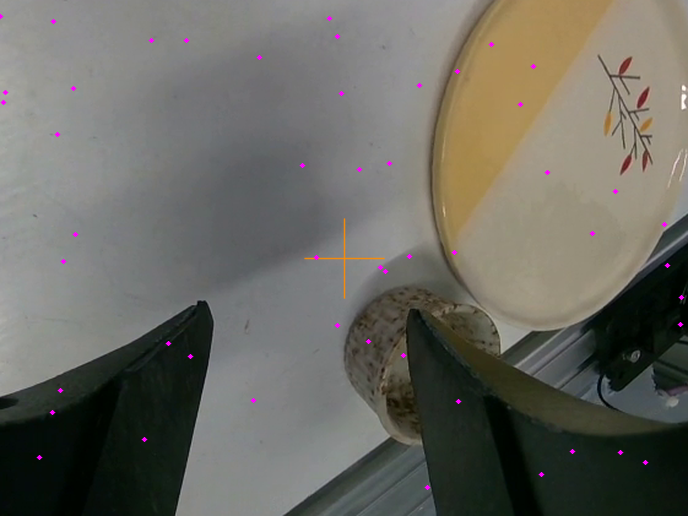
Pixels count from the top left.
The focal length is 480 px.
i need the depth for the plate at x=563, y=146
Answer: 275 millimeters.
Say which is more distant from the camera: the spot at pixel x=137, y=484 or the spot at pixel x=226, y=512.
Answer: The spot at pixel x=226, y=512.
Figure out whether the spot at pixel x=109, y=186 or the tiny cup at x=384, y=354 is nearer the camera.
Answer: The spot at pixel x=109, y=186.
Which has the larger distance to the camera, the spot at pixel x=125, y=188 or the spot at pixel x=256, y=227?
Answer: The spot at pixel x=256, y=227.
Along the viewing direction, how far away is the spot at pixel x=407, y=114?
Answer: 226 millimeters.
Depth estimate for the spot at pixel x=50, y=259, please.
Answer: 169 millimeters.
